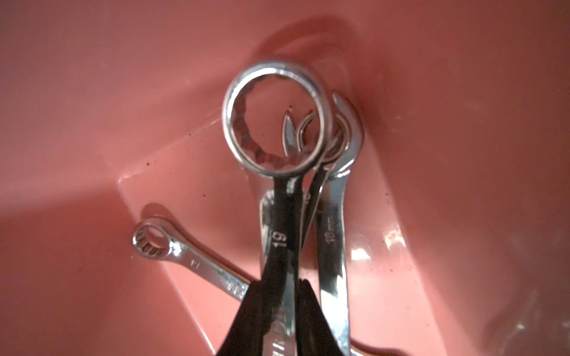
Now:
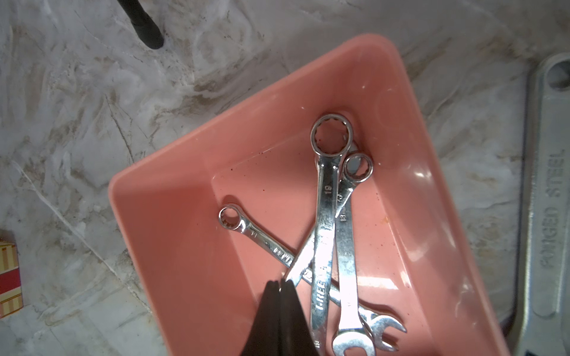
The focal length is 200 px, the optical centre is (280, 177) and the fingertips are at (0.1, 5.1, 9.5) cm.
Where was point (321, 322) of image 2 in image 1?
out of view
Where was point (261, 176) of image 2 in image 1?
[197, 172]
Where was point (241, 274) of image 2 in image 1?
[188, 320]
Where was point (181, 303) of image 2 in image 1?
out of view
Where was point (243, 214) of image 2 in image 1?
[175, 234]
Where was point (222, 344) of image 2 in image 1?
out of view
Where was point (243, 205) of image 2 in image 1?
[175, 219]
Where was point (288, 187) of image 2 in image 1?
[241, 187]
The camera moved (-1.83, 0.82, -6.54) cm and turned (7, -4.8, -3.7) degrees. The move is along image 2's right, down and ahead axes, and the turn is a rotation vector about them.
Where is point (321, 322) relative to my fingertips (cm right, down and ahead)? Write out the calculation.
In image 1: out of view, so can't triangulate
Depth ≈ 16.3 cm
Right of the camera ≈ 3.3 cm
Down from the camera ≈ 11.0 cm
From the fingertips = (right, down, depth) - fingertips = (3.3, 11.0, 16.3) - (0.1, 5.1, 9.5) = (3.2, 5.9, 6.8) cm
Between the fingers? no
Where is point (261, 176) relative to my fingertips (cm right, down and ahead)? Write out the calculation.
In image 1: (197, 172)
Lens distortion: small
Corrected for the turn = (197, 172) rotated by (-7, 4.8, 3.7) degrees = (216, 192)
Disparity in x = 216 - 261 = -45 px
Pixels from centre = 216 - 280 = -64 px
Depth = (focal length × move right - pixels from centre × move ahead) / disparity = (200 × (-1.83) - (-64) × (-6.54)) / (-45) = (-366 - 418.56) / (-45) = -784.56 / (-45) = 17.4 cm
Right of the camera = (x - centre x) × depth / focal length = (261 - 280) × 17.4 / 200 = -1.7 cm
Down from the camera = (y - centre y) × depth / focal length = (176 - 177) × 17.4 / 200 = -0.1 cm
From the fingertips = (right, down, depth) - fingertips = (-1.7, -0.1, 17.4) - (0.1, 5.1, 9.5) = (-1.8, -5.2, 7.9) cm
Between the fingers? no
